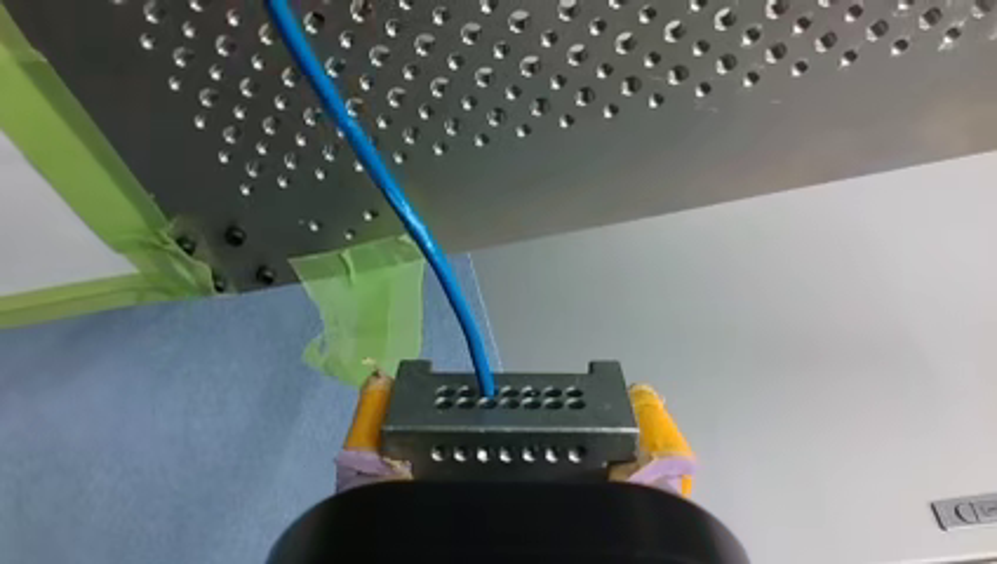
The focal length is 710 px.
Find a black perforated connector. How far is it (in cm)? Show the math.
Position in the image: (506, 435)
Endpoints: (384, 419), (633, 419)
Apparent span = 633 - 384 = 249 px
True span ~ 4.0 cm
Distance from the camera = focal length * true span / apparent span = 710 * 4.0 / 249 = 11.4 cm
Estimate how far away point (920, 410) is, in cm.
69.6
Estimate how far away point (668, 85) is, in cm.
30.8
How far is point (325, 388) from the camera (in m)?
0.569
